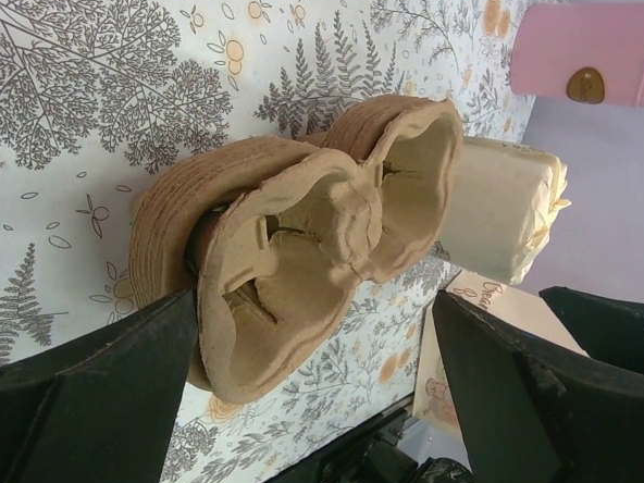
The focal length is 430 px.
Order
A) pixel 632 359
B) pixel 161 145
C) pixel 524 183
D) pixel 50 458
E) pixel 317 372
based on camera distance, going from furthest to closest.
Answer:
pixel 317 372 → pixel 524 183 → pixel 632 359 → pixel 161 145 → pixel 50 458

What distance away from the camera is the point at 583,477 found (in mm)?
67

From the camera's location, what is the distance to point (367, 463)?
51.0cm

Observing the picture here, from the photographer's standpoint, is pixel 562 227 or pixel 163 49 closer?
pixel 163 49

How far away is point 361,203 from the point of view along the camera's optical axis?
0.21m

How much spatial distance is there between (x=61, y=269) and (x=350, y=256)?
13.3 cm

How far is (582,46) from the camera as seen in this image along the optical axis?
0.46 m

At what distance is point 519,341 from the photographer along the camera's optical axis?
0.312 feet

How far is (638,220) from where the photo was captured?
60.4cm

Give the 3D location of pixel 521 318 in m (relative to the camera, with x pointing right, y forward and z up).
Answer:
(0.242, 0.513, -0.093)

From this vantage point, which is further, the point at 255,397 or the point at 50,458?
the point at 255,397

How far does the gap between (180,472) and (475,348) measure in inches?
10.09

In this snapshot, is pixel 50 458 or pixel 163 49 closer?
pixel 50 458

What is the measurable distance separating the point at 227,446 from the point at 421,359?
0.34 metres

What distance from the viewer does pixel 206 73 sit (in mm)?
210

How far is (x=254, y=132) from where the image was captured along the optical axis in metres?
0.24

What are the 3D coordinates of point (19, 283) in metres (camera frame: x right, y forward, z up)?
(-0.125, 0.173, -0.017)

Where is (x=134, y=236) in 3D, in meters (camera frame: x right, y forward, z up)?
(-0.071, 0.161, 0.002)

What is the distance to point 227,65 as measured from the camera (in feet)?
0.72

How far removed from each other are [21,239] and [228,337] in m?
0.09

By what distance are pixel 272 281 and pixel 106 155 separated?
0.10m

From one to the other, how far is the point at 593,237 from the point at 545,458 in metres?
0.67

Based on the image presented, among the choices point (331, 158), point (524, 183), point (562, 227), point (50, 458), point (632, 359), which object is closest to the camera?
point (50, 458)
